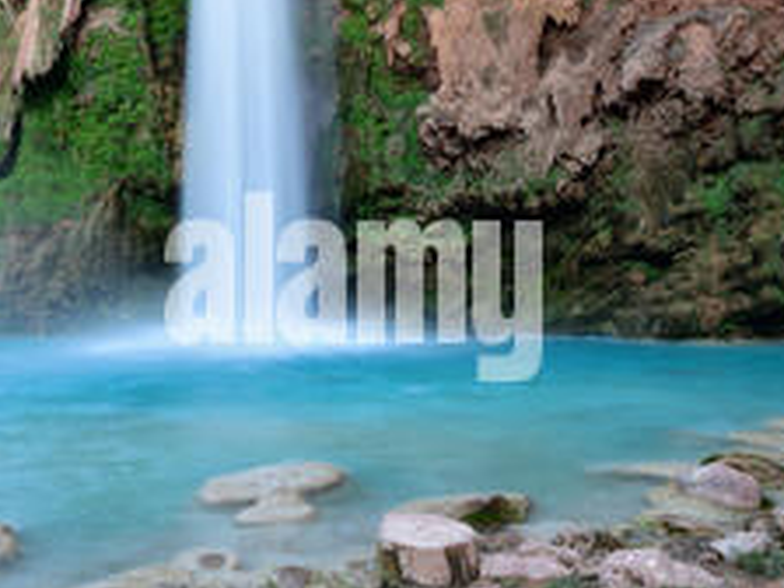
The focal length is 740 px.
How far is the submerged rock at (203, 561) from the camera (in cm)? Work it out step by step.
Endpoints: (174, 562), (239, 560)
Real size ≈ 28.7 cm
Size in the image = √((239 − 174)² + (562 − 560)²) = 65 px
Distance = focal length × real size / size in the image = 740 × 28.7 / 65 = 326.7 cm
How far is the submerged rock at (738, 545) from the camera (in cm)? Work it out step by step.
Endpoints: (714, 554), (771, 536)
Real size ≈ 24.6 cm
Size in the image = √((771 − 714)² + (554 − 536)²) = 60 px
Distance = focal length × real size / size in the image = 740 × 24.6 / 60 = 303.4 cm
